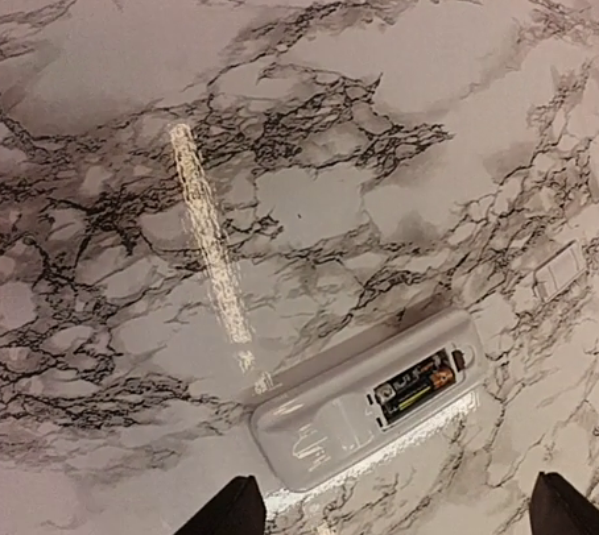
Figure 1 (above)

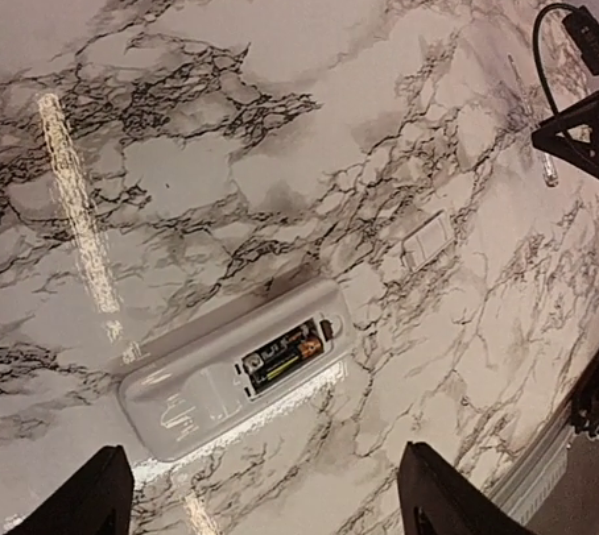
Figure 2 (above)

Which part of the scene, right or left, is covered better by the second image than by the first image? right
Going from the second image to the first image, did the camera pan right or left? left
